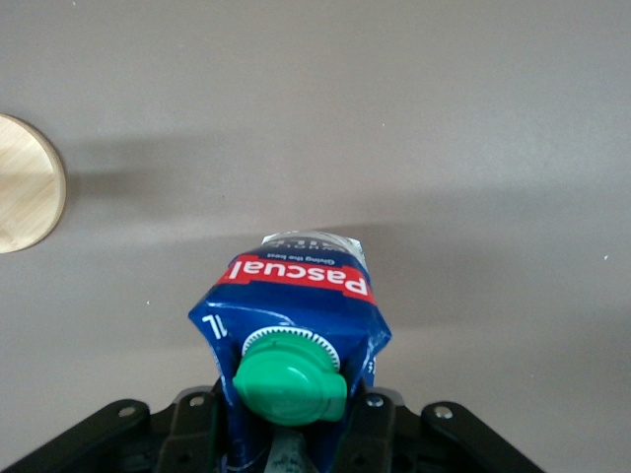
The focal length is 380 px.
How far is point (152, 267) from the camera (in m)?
0.36
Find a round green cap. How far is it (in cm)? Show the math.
Location: (288, 379)
Endpoints: (242, 359), (344, 405)
Size in pixels = √((344 - 242)² + (405 - 359)²) = 112 px
Actual size ≈ 3.3 cm
Distance = focal length × actual size / size in pixels = 380 × 3.3 / 112 = 11.2 cm
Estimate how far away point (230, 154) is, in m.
0.35
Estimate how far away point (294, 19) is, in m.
0.34
